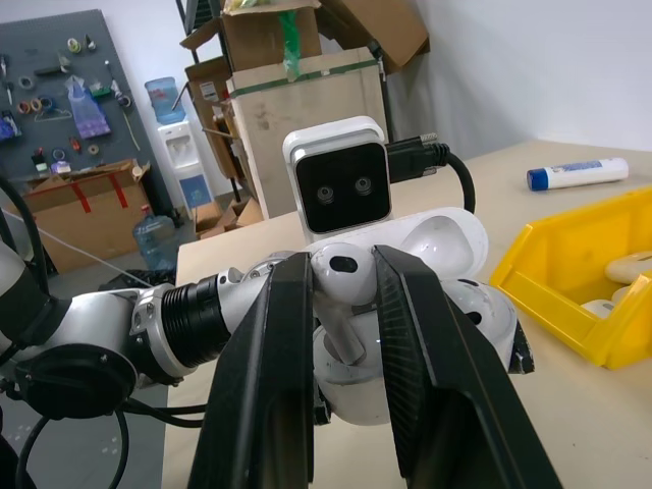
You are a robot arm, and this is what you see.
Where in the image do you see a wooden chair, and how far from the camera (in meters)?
There isn't a wooden chair in this view.
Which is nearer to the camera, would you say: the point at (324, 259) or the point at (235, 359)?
the point at (235, 359)
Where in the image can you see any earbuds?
(342, 282)
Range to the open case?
0.124 m
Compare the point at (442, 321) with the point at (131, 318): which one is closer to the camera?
the point at (442, 321)
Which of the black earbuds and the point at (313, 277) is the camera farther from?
I don't see any black earbuds in this image.
